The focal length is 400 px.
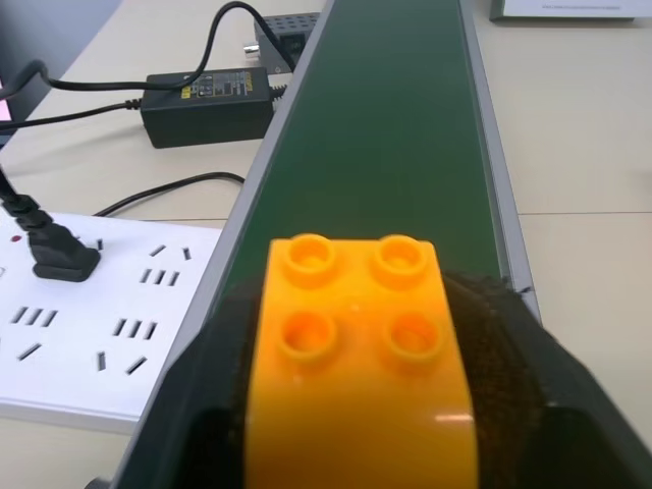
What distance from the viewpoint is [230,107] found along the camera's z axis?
0.292 m

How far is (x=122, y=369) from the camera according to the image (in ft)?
0.531

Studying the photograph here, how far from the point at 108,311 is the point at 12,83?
0.405ft

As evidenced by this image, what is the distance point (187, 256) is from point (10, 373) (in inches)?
3.40

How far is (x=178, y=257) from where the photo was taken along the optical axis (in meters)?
0.202

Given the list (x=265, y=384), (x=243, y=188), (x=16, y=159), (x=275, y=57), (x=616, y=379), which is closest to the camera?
(x=265, y=384)

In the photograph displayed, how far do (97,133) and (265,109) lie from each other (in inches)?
5.54

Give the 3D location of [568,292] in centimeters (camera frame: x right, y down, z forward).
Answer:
(13.2, 2.5, 21.7)

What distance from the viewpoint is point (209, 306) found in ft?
0.397

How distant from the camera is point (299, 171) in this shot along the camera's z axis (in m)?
0.161

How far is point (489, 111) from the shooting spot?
0.630ft

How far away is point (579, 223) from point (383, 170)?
0.165 m

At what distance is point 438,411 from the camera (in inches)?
2.37

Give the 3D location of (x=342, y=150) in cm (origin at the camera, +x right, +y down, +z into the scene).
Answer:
(0.7, -4.1, 17.1)

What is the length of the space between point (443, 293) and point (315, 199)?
0.085 m

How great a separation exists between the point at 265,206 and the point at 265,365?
9.3 centimetres

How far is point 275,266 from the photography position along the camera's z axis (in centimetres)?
7.8

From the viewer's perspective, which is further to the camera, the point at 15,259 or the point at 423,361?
the point at 15,259

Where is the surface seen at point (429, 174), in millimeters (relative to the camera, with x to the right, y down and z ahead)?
(41, -29, 161)

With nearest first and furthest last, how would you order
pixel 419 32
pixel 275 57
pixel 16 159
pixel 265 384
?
pixel 265 384, pixel 419 32, pixel 16 159, pixel 275 57

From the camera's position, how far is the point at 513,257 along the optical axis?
0.133 metres

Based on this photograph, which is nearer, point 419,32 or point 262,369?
point 262,369

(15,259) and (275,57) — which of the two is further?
(275,57)
